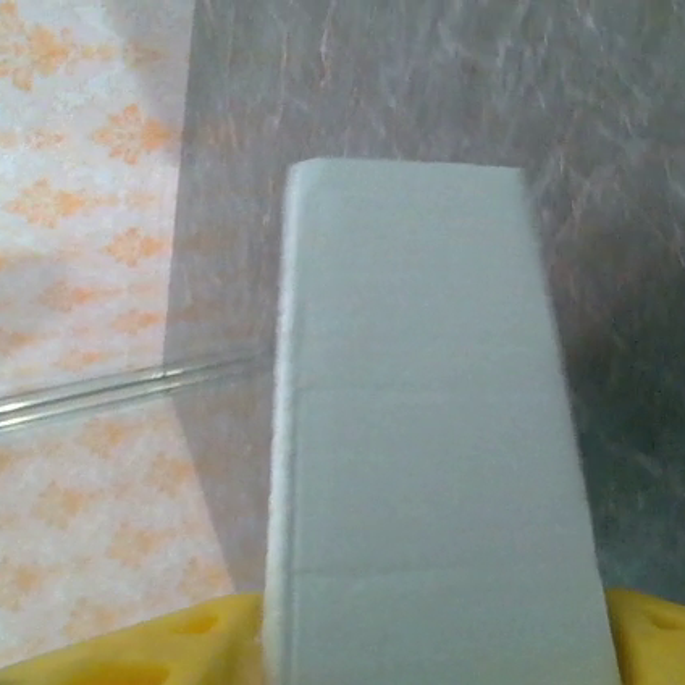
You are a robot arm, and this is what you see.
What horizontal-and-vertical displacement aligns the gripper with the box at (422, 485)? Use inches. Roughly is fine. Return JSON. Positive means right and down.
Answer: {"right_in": 0, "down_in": -1}
